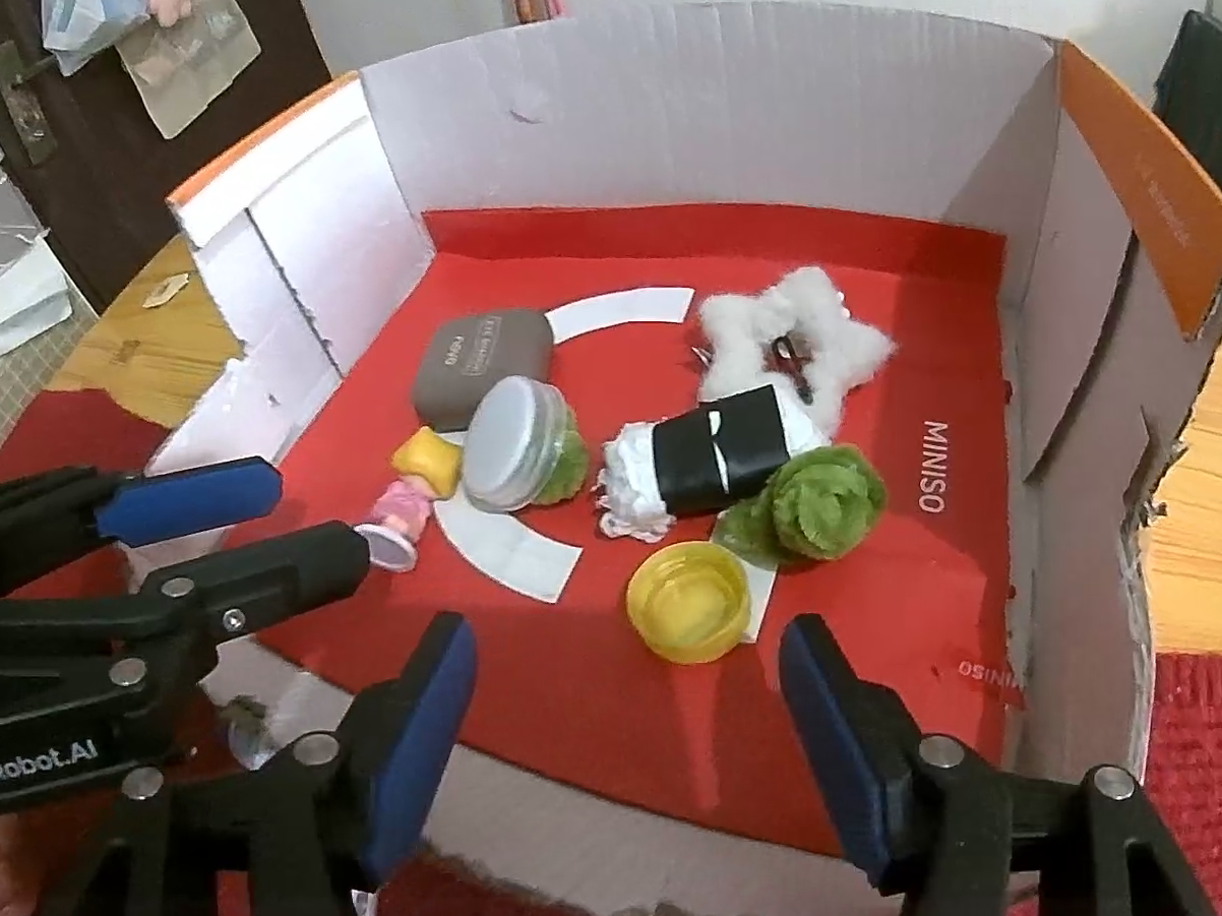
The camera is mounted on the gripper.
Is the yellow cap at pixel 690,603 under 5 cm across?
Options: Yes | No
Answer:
Yes
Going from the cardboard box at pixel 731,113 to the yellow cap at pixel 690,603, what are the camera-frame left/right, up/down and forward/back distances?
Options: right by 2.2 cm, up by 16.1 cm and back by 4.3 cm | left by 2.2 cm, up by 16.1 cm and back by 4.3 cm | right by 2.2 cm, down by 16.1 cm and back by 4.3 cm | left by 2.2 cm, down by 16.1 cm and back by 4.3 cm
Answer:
left by 2.2 cm, down by 16.1 cm and back by 4.3 cm
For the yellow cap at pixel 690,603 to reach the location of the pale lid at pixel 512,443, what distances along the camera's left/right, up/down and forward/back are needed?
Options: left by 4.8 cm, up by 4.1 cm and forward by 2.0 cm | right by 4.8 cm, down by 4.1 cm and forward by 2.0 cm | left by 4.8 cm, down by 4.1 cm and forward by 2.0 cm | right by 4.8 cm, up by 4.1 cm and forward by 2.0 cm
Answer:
left by 4.8 cm, up by 4.1 cm and forward by 2.0 cm
